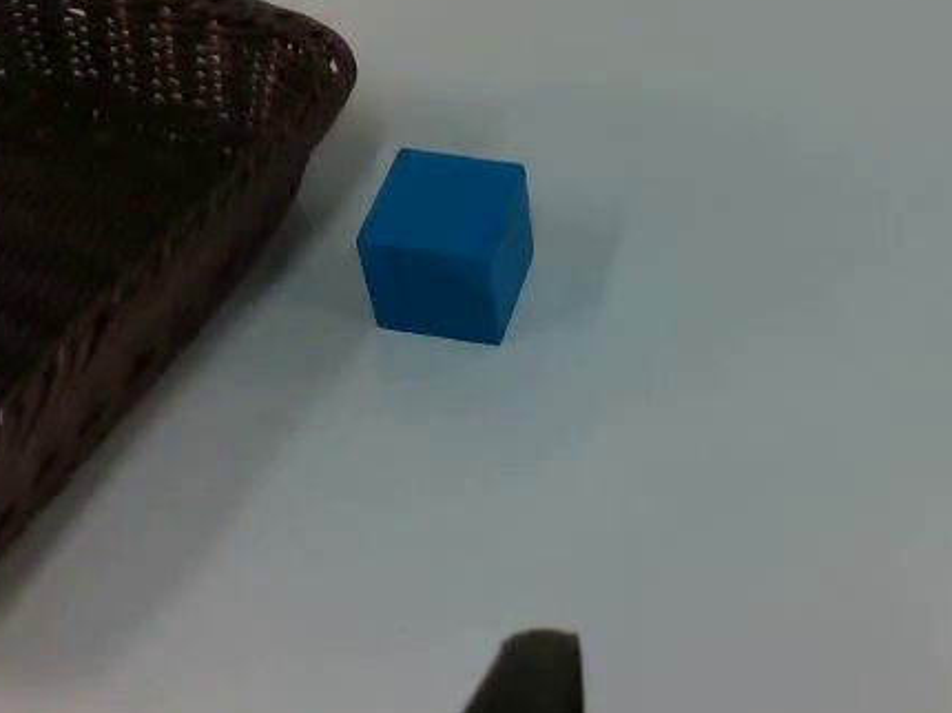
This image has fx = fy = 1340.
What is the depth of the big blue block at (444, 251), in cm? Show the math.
Physical size ≈ 6.8 cm
Edges: (432, 335), (458, 155)
Size in pixels = sqrt((458 - 432)^2 + (335 - 155)^2) = 182 px
Distance = focal length * physical size / size in pixels = 1340 * 6.8 / 182 = 50.1 cm
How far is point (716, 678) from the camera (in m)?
0.416
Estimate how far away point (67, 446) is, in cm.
43.7
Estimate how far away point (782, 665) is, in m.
0.418
